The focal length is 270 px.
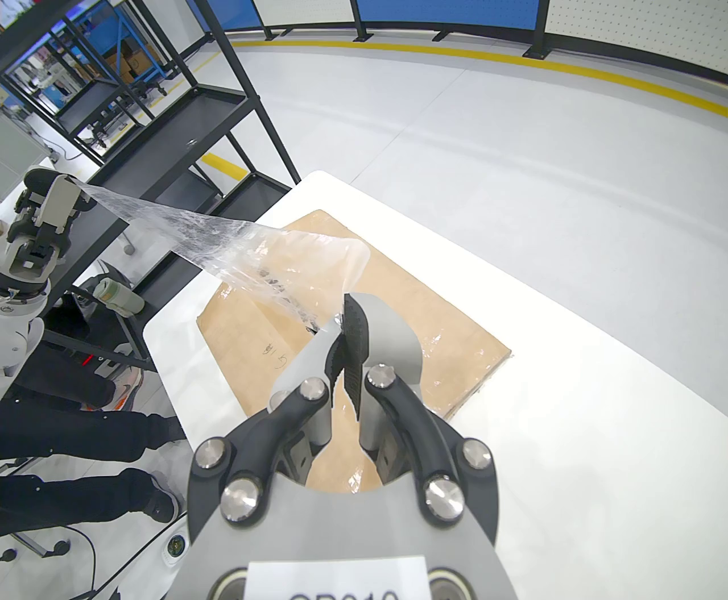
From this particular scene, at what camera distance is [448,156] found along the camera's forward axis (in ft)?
4.515

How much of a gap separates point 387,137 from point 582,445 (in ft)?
5.530

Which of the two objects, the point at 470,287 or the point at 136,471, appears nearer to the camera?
the point at 470,287

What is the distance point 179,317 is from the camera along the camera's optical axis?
61.6 cm

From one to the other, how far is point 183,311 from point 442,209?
111.0cm

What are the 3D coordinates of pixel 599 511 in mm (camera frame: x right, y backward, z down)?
(286, -301, 235)

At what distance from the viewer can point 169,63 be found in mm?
2939

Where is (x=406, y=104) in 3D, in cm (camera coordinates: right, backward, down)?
(32.0, -163.6, -127.0)

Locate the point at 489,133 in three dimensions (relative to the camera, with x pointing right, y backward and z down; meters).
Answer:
(0.705, -1.370, -0.915)

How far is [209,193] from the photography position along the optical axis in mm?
1627

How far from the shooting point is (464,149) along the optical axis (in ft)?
4.486

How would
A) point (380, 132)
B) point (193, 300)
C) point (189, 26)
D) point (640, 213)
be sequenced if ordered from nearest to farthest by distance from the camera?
1. point (193, 300)
2. point (640, 213)
3. point (380, 132)
4. point (189, 26)

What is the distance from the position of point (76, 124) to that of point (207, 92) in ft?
2.825

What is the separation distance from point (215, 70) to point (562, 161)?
325.4cm

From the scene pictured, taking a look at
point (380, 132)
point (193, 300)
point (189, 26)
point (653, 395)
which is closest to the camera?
point (653, 395)

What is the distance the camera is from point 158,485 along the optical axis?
104.8 cm

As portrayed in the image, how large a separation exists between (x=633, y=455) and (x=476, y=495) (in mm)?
412

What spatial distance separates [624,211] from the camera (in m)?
1.021

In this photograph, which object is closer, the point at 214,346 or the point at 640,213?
the point at 214,346

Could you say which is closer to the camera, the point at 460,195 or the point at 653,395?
the point at 653,395

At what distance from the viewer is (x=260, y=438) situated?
76 millimetres

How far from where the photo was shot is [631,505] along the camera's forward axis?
293 millimetres

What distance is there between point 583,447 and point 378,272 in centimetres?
33.4
